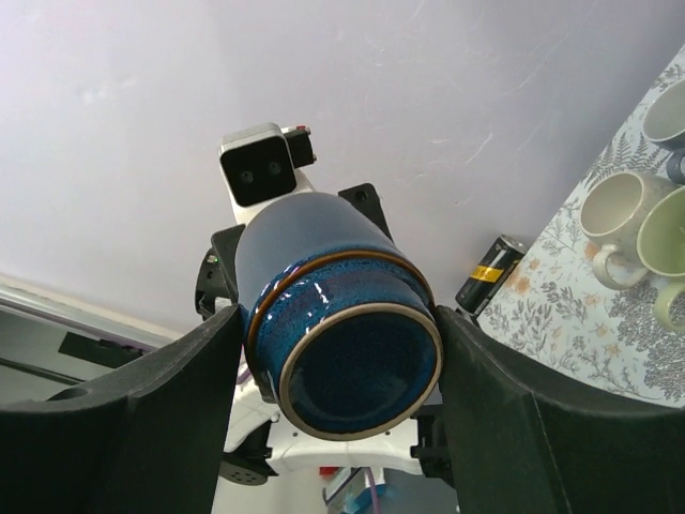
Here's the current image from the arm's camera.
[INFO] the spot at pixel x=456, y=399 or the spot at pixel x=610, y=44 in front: The spot at pixel x=456, y=399.
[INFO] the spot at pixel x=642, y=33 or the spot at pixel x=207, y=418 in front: The spot at pixel x=207, y=418.
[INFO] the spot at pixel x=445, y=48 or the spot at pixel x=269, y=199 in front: The spot at pixel x=269, y=199.
